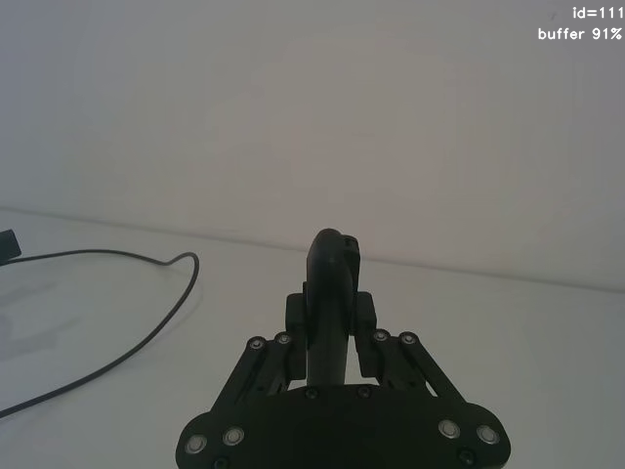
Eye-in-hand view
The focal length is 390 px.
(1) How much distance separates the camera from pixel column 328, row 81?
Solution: 0.427 meters.
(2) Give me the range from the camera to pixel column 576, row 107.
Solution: 0.376 meters.
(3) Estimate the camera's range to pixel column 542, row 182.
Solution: 0.417 meters.
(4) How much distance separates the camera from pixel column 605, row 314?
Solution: 0.394 meters.
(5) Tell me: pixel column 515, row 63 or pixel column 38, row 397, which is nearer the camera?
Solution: Pixel column 38, row 397.
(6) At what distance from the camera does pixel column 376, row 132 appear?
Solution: 0.438 meters.
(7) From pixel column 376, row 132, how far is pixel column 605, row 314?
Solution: 0.309 meters.
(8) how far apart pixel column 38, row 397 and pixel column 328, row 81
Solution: 0.395 meters.
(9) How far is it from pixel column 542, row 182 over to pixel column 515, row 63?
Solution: 0.131 meters.
